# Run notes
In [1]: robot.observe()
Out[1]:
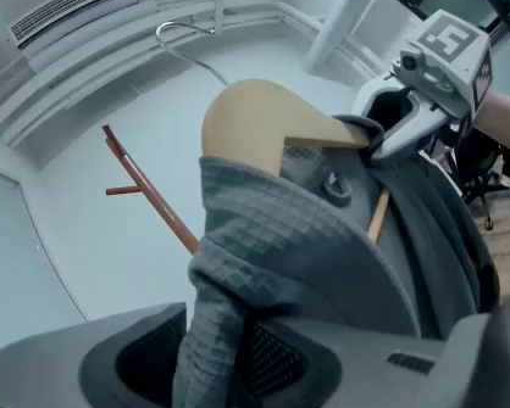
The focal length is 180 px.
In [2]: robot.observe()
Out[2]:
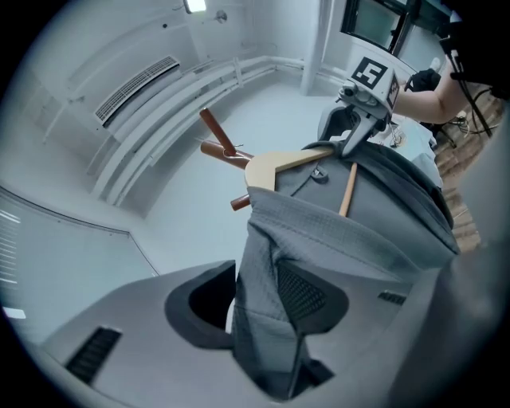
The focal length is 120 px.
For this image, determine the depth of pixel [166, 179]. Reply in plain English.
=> That's 36.4 in.
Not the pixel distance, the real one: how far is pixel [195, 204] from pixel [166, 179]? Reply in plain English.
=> About 17.2 in.
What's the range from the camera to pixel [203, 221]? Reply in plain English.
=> Roughly 30.4 in from the viewpoint.
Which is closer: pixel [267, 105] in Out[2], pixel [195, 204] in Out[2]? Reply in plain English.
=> I'd say pixel [195, 204] in Out[2].
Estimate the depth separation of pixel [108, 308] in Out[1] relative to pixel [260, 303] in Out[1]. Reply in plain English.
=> By about 22.8 in.
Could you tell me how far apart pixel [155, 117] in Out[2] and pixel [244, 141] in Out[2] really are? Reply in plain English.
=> Best guess: 29.6 in.
